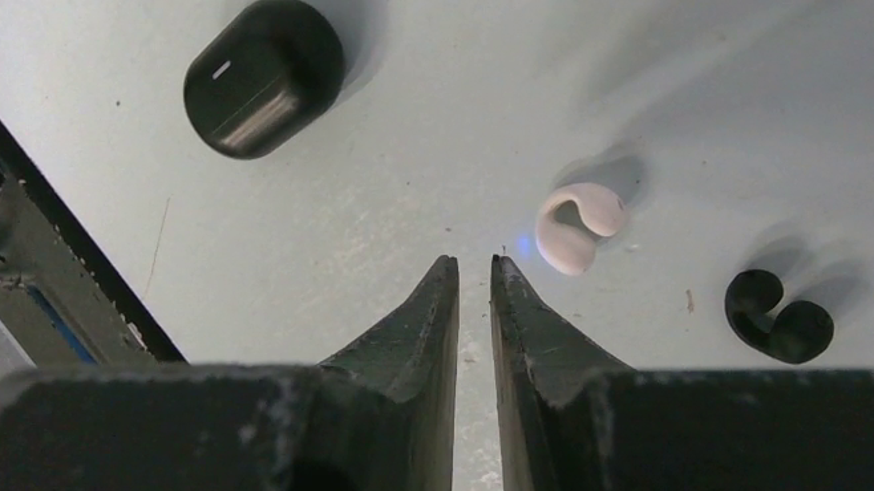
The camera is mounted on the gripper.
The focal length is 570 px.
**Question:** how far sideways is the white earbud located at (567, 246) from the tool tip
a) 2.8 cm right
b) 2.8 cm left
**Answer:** a

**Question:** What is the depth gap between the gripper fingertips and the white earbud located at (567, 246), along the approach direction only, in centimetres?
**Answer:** 1.7 cm

